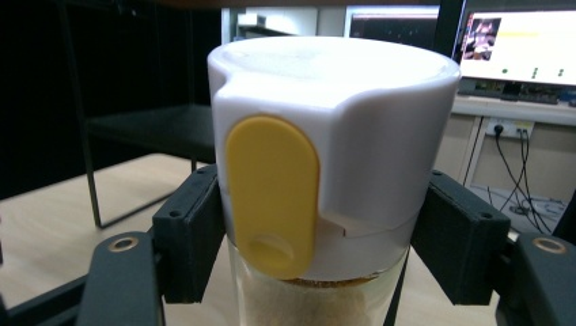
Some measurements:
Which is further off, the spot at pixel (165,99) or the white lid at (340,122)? spot at pixel (165,99)
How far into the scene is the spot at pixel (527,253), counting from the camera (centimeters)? 6.2
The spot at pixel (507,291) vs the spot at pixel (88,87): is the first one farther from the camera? nope
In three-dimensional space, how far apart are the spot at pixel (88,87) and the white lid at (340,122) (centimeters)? 148.7
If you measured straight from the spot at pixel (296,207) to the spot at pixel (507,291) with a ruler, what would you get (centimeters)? 5.2
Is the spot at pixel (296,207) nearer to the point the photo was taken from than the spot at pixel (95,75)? yep
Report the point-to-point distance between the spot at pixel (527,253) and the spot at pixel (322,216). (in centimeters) 4.4
